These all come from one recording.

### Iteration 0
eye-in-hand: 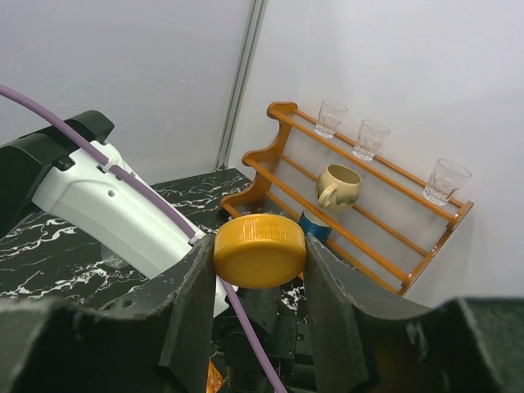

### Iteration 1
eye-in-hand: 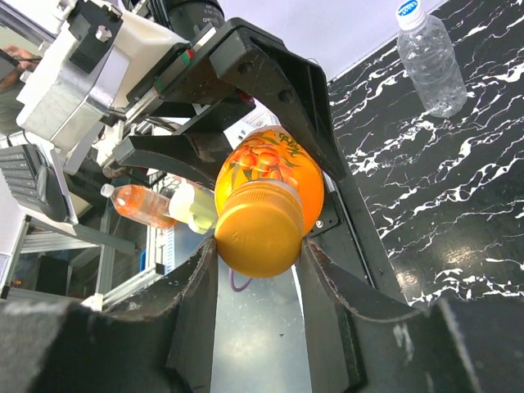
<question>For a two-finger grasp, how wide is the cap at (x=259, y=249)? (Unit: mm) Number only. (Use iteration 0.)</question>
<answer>36</answer>
